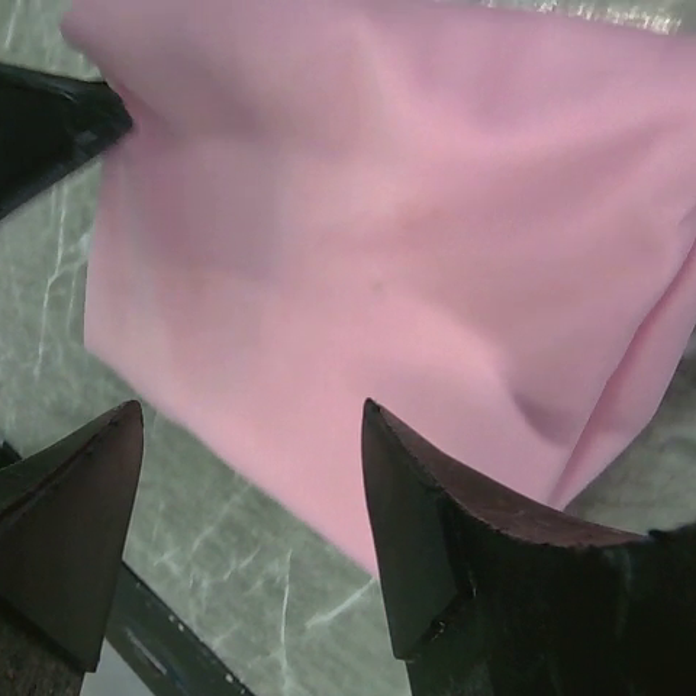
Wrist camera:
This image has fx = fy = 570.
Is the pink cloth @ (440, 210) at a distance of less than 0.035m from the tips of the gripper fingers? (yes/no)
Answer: No.
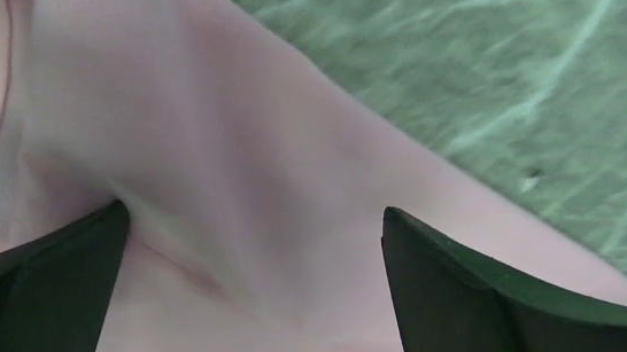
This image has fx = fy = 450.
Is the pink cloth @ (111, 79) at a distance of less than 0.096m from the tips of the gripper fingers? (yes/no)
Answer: Yes.
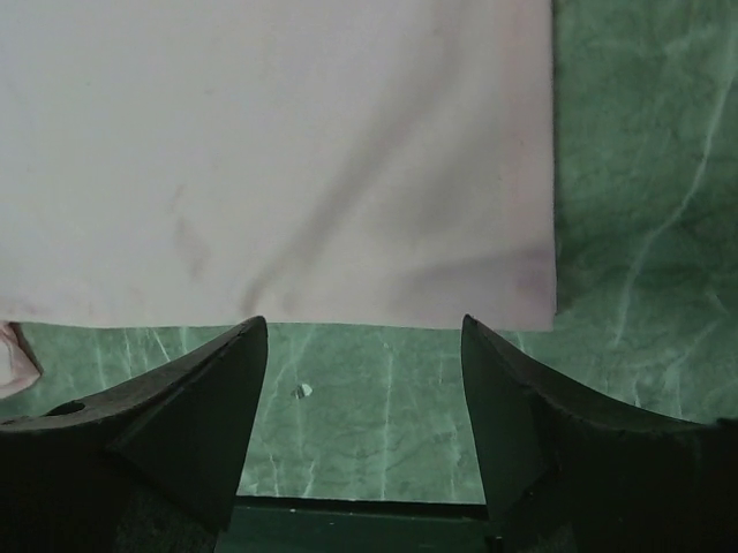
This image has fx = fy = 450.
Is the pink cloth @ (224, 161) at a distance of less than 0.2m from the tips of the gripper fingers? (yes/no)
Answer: Yes.
